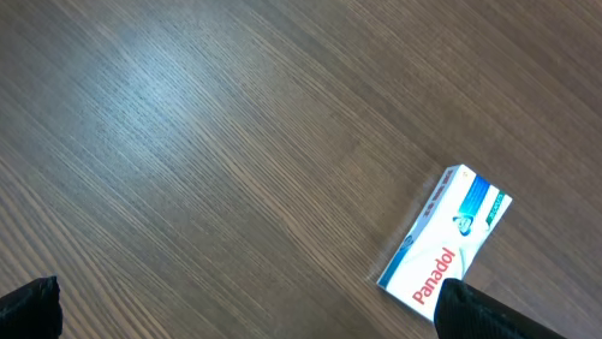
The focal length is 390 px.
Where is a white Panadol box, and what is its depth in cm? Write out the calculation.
Location: (464, 208)
Opposite edges: (404, 301), (482, 179)
Size in the image = √((482 - 404)² + (301 - 179)²) = 145 px
Real size ≈ 11.8 cm
Distance = focal length · real size / size in the image = 390 · 11.8 / 145 = 31.7 cm
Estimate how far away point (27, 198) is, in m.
0.310
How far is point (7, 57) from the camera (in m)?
0.326
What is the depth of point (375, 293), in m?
0.321
